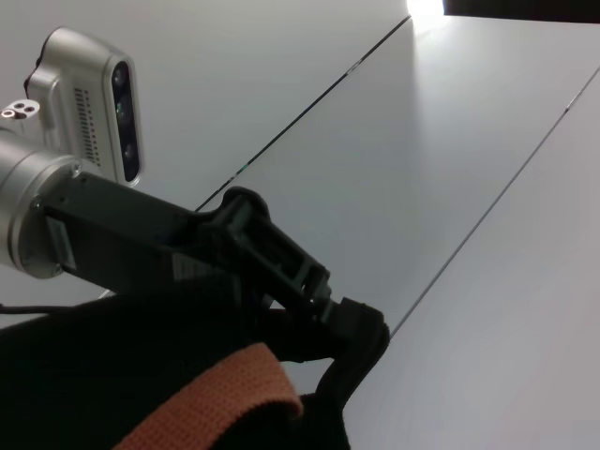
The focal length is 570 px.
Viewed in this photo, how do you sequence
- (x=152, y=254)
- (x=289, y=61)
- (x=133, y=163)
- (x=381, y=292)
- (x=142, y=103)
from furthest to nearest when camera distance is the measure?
1. (x=289, y=61)
2. (x=142, y=103)
3. (x=381, y=292)
4. (x=133, y=163)
5. (x=152, y=254)

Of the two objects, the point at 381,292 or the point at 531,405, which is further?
the point at 381,292

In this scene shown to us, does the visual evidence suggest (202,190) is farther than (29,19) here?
Yes

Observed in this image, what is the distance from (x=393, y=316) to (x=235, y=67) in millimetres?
435

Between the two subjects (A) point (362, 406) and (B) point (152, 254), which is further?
(A) point (362, 406)

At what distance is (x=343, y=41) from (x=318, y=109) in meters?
0.124

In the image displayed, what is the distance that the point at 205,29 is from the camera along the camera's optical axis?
2.527ft

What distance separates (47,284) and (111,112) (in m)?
0.544

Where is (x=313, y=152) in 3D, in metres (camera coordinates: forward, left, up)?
(0.842, -0.011, 0.110)

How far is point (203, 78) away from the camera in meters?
0.785

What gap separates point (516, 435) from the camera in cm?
47.4

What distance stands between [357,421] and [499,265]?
0.712 ft

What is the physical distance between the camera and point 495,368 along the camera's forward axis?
0.518 metres

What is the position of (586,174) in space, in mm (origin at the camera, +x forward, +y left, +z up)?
(641, -313, 58)

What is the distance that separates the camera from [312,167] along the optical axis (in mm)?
818

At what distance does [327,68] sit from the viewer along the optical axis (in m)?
0.929

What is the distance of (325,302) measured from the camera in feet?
0.581

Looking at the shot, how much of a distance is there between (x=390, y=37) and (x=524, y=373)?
0.683 meters

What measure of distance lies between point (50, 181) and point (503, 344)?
1.471ft

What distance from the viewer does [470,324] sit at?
0.558 metres

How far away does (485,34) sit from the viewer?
36.20 inches

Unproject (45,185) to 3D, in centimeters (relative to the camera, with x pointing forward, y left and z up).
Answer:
(19.7, 9.0, 1.4)

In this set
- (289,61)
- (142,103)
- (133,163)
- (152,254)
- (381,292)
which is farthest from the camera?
(289,61)
